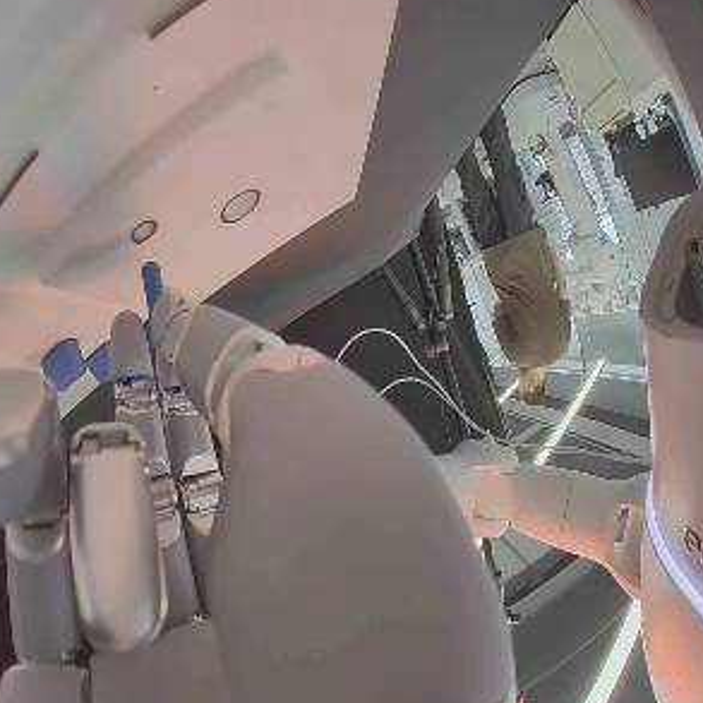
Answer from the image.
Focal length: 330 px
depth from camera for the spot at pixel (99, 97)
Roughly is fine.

57mm

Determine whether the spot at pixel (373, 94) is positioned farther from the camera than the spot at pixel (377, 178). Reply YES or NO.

NO

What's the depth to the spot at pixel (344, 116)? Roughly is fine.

145mm

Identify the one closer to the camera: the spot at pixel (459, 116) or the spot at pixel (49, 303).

The spot at pixel (49, 303)

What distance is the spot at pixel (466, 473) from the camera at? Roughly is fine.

463mm

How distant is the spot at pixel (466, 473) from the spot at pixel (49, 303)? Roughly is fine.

498mm

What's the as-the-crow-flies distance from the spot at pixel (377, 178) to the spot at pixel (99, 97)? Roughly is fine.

216mm

